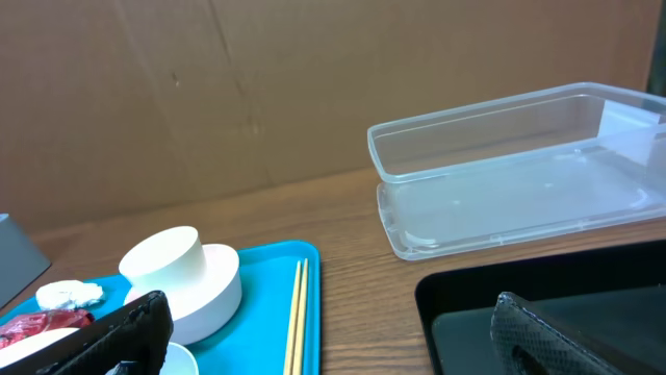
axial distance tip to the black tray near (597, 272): 6.2 in.
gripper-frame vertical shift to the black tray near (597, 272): Down: 4.4 in.
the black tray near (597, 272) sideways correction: Right: 8.9 in.
